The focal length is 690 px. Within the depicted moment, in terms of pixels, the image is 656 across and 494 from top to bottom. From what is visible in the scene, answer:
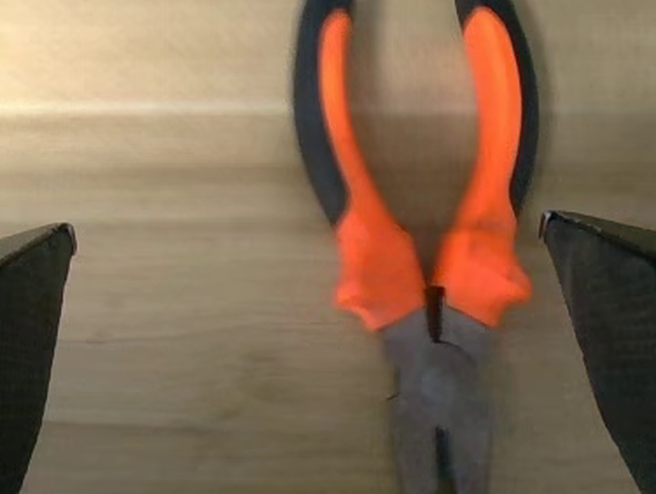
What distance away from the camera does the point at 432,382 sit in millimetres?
159

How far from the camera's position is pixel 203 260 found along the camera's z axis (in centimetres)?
18.4

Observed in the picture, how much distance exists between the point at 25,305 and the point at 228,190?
0.109 m

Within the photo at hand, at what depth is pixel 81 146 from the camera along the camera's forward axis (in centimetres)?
19.0

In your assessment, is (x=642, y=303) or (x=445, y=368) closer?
(x=642, y=303)

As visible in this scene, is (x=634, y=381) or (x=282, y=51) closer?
(x=634, y=381)

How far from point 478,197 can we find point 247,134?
2.58 inches

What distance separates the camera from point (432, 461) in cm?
15.8

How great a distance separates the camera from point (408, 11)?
19.6cm

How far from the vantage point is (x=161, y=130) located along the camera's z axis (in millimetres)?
191

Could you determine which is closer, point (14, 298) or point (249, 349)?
point (14, 298)

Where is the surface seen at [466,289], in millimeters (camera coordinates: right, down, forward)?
(31, 9, 161)

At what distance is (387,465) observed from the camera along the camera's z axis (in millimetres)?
174

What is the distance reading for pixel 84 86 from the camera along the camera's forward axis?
0.193 metres

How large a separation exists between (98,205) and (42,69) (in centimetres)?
4.8

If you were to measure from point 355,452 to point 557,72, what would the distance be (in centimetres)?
11.4

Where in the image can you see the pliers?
(422, 288)

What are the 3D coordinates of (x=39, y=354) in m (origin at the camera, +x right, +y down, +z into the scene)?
(-0.037, 0.014, 0.086)
